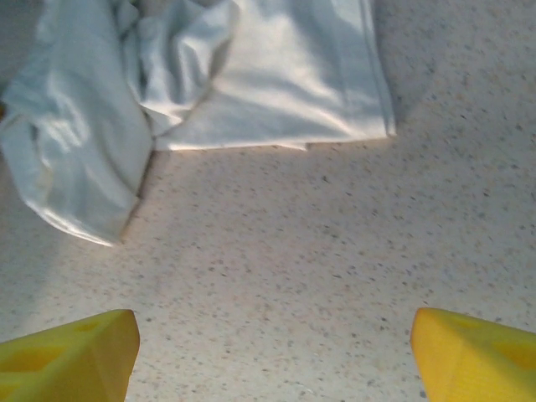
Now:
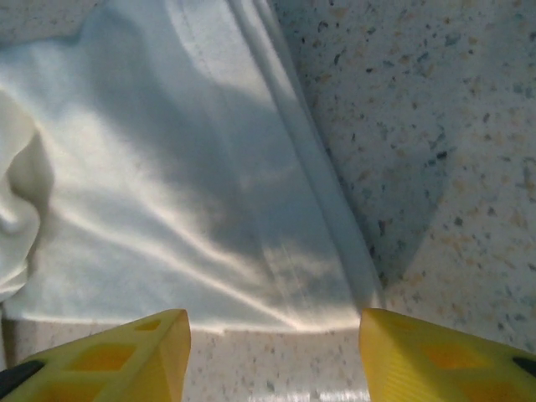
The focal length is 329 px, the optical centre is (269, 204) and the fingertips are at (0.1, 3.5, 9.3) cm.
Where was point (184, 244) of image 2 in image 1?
[302, 91]
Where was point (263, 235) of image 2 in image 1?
[347, 84]
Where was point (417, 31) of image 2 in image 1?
[429, 21]
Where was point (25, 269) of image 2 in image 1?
[188, 111]
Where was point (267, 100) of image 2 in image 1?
[360, 33]
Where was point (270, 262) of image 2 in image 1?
[348, 96]
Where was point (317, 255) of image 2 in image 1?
[370, 96]
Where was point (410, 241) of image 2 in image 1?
[411, 105]
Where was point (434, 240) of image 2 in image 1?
[422, 105]
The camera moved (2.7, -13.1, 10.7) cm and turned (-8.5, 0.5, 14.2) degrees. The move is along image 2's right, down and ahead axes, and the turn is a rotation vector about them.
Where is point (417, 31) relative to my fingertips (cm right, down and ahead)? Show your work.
Same point in image 1: (429, 21)
Lens distortion: small
With the camera's turn undone = (429, 21) rotated by (8.5, -0.5, -14.2) degrees = (382, -87)
Disparity in y = -87 - 31 = -118 px
Pixels from centre = -87 - 204 = -291 px
Depth = (focal length * move down - pixels from centre * move ahead) / disparity = (329 * (-13.1) - (-291) * 10.7) / (-118) = (-4309.9 - (-3113.7)) / (-118) = -1196.2 / (-118) = 10.1 cm
Right of the camera = (x - centre x) * depth / focal length = (417 - 269) * 10.1 / 329 = 4.5 cm
Down from the camera = (y - centre y) * depth / focal length = (31 - 204) * 10.1 / 329 = -5.3 cm
Offset = (right, down, depth) - fingertips = (4.5, -5.3, 10.1) - (0.1, 3.5, 9.3) = (4.4, -8.8, 0.8) cm
Between the fingers? no
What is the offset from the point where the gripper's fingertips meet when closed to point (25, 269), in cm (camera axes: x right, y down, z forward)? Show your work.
Same point in image 1: (188, 111)
Lens distortion: small
With the camera's turn undone = (188, 111) rotated by (8.5, -0.5, -14.2) degrees = (153, 81)
Disparity in y = 81 - 269 = -188 px
Pixels from centre = 81 - 204 = -123 px
Depth = (focal length * move down - pixels from centre * move ahead) / disparity = (329 * (-13.1) - (-123) * 10.7) / (-188) = (-4309.9 - (-1316.1)) / (-188) = -2993.8 / (-188) = 15.9 cm
Right of the camera = (x - centre x) * depth / focal length = (25 - 269) * 15.9 / 329 = -11.8 cm
Down from the camera = (y - centre y) * depth / focal length = (269 - 204) * 15.9 / 329 = 3.1 cm
Offset = (right, down, depth) - fingertips = (-11.8, 3.1, 15.9) - (0.1, 3.5, 9.3) = (-11.9, -0.4, 6.6) cm
Between the fingers? no
